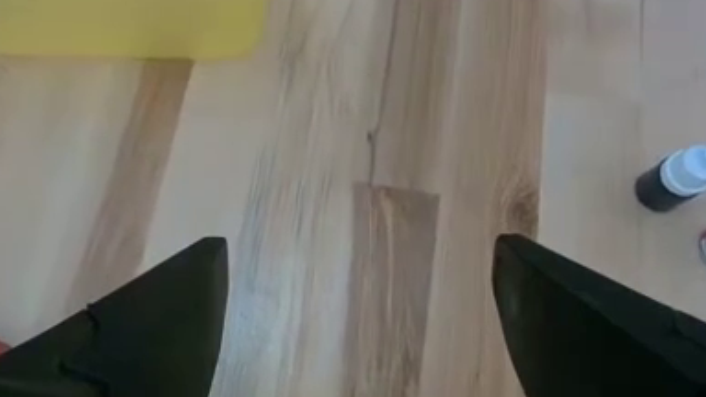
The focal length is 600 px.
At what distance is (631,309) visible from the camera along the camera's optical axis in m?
0.078

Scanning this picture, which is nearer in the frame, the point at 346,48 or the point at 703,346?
the point at 703,346

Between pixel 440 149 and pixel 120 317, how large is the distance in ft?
0.729

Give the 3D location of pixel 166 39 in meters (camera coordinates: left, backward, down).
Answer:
(0.091, -0.280, -0.077)

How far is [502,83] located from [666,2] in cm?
9.3

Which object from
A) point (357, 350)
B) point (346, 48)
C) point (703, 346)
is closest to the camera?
point (703, 346)

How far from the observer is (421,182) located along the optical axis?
0.907 ft

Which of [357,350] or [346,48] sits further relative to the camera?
[346,48]

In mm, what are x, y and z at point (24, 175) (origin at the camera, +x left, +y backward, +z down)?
(163, -284, -11)

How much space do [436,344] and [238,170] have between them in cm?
11.9

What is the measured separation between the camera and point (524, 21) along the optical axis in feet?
0.979

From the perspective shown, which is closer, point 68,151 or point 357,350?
point 357,350

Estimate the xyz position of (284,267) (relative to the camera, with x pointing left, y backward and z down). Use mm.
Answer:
(31, -267, 30)

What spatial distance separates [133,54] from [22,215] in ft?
0.318

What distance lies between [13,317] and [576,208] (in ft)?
0.849

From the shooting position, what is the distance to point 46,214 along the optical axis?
0.278m

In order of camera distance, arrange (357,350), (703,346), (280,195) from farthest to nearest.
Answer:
(280,195) > (357,350) > (703,346)

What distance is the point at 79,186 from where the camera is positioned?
0.923ft

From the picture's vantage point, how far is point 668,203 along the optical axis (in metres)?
0.257

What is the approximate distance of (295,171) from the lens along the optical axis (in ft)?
0.918

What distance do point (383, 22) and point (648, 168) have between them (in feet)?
0.463

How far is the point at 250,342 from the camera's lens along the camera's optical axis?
259mm

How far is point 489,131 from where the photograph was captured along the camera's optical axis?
282mm
